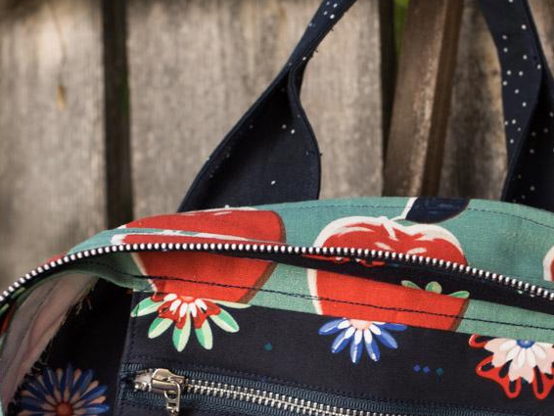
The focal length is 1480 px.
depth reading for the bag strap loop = 23.6 in.
